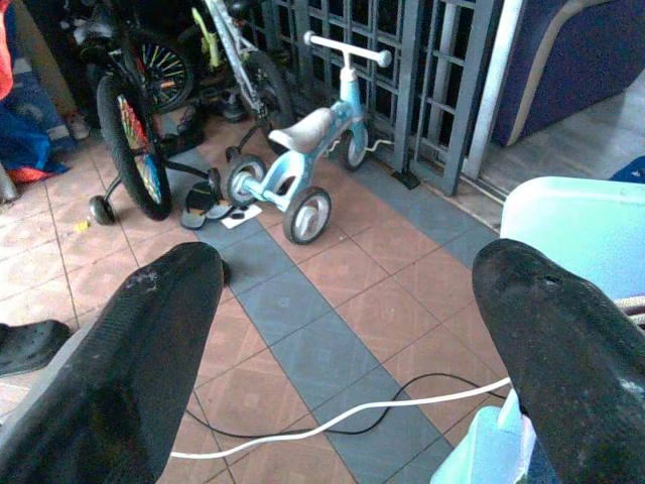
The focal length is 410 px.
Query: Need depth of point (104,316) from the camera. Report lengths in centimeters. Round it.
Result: approximately 7 cm
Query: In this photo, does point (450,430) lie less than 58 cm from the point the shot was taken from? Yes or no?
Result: no
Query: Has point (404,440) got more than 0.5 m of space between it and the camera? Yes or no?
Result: yes
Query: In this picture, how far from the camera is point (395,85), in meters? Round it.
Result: approximately 1.25 m
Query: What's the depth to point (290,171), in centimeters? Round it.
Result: approximately 122 cm
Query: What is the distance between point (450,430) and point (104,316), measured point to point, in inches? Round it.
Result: approximately 35 in
